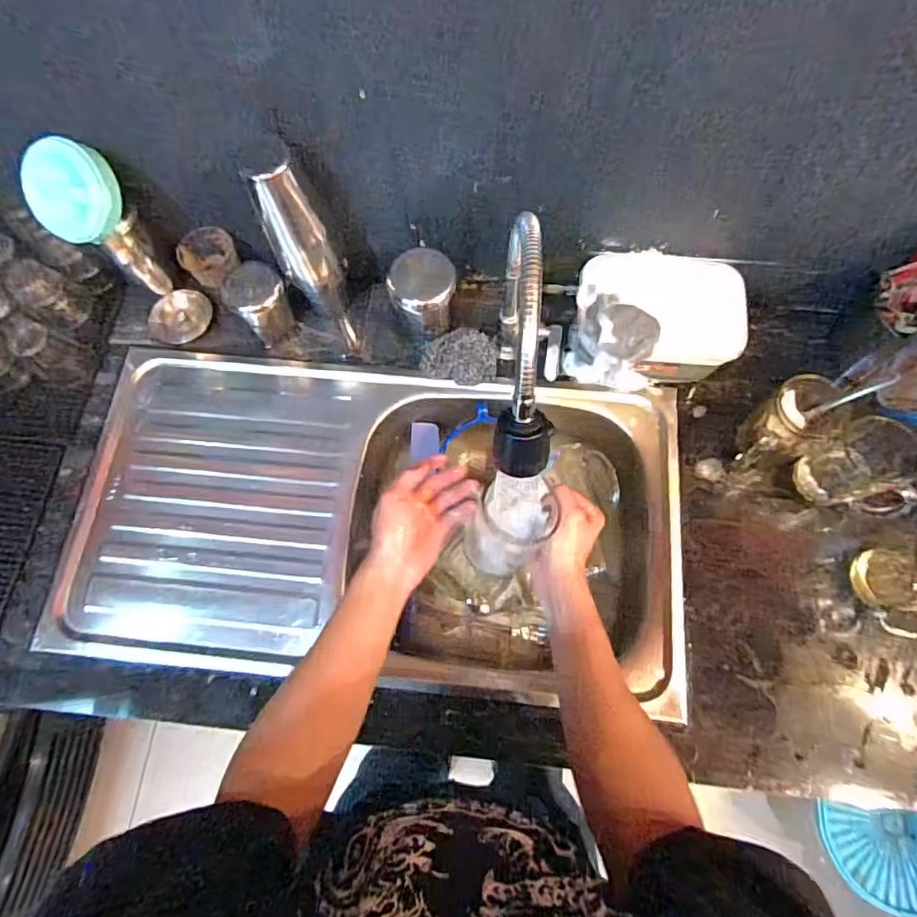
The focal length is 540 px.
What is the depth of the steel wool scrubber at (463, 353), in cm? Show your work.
Endpoints: (421, 356), (498, 355)
Physical size ≈ 10.1 cm
Size in the image = sqrt((498 - 421)^2 + (356 - 355)^2) = 77 px
Depth = focal length * physical size / size in the image = 540 * 10.1 / 77 = 70.8 cm
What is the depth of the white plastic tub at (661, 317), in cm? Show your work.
Endpoints: (576, 318), (747, 318)
Physical size ≈ 22.2 cm
Size in the image = 747 - 576 = 171 px
Depth = focal length * physical size / size in the image = 540 * 22.2 / 171 = 70.1 cm
